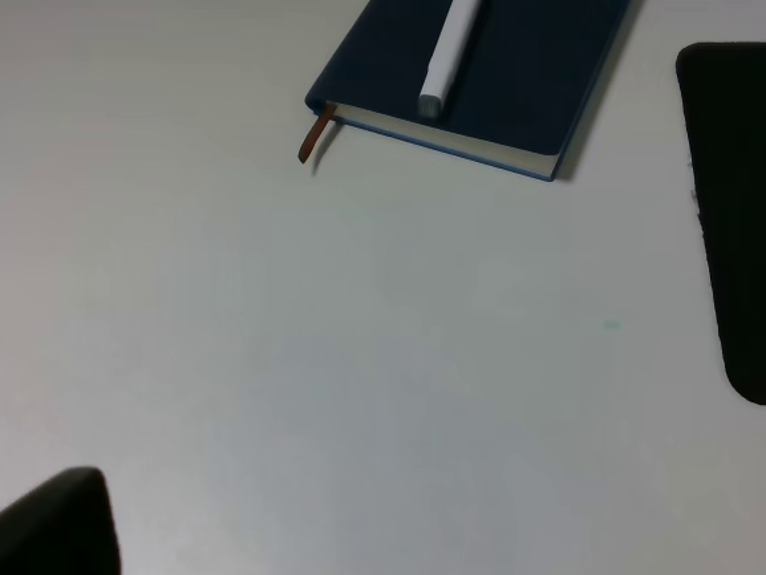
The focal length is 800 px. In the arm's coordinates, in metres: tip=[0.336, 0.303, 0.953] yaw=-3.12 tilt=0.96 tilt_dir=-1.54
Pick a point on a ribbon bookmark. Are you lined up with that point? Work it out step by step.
Ribbon bookmark: pixel (313, 136)
Going straight down, the gripper lands: below the picture
Offset right in the picture ≈ -0.062 m
Offset up in the picture ≈ 0.294 m
Picture right, in the arm's axes = (cos(yaw), sin(yaw)) = (cos(-3.12), sin(-3.12)) = (-1.000, -0.022)
Picture up, in the arm's axes = (-sin(yaw), cos(yaw)) = (0.022, -1.000)
Move = offset right × picture right + offset up × picture up = -0.062 × (-1.000, -0.022) + 0.294 × (0.022, -1.000) = (0.068, -0.293) m
Target = tip + move = (0.336, 0.303) + (0.068, -0.293) = (0.404, 0.010) m
Distance to move = √(0.068² + (-0.293)²) = 0.301 m
Lined up (within 0.02 m)? 0.301 ≥ 0.02, so no
